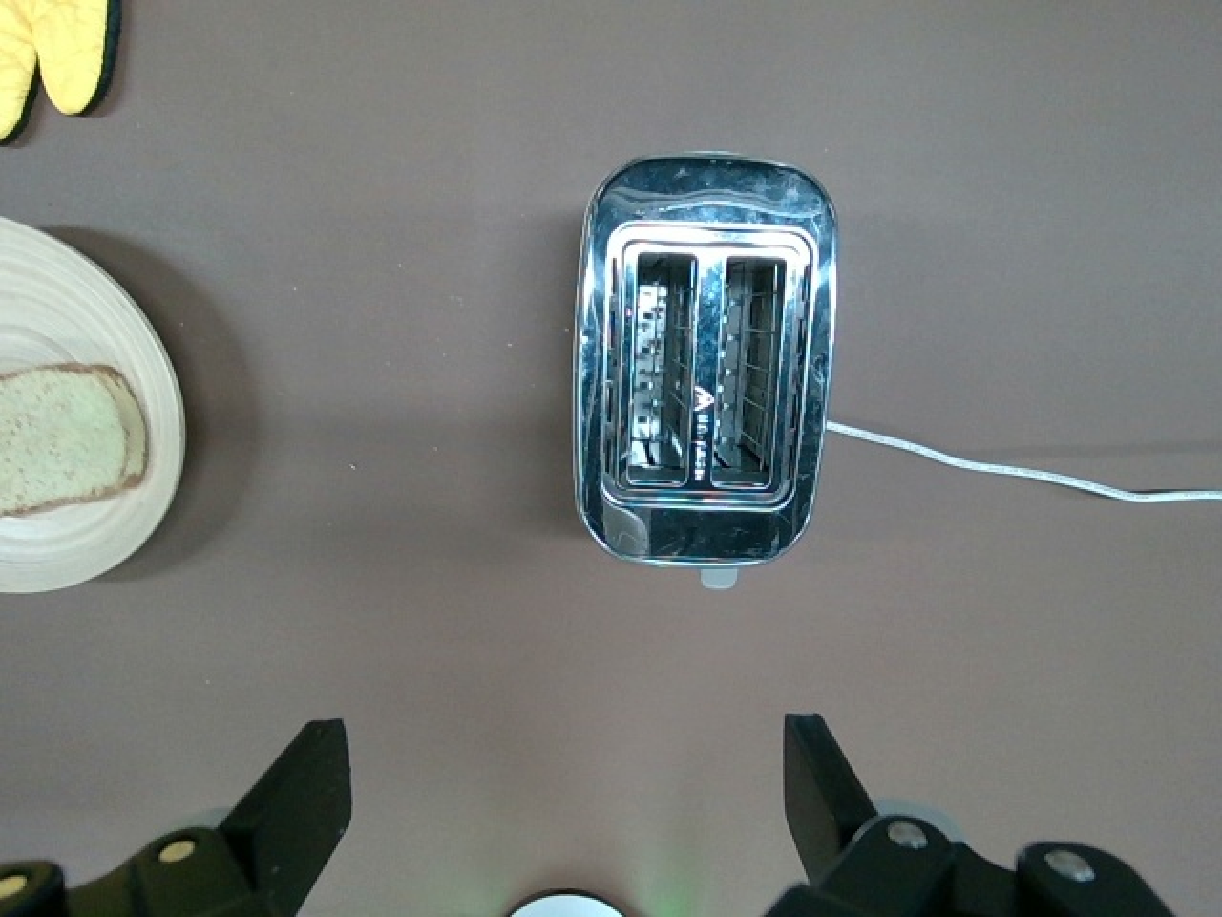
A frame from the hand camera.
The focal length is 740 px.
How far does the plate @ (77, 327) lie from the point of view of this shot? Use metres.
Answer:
0.59m
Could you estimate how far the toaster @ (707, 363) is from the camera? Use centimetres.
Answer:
44cm
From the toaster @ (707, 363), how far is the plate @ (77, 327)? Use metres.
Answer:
0.51m
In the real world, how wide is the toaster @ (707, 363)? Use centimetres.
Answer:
16cm
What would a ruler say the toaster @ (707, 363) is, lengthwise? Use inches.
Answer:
10in
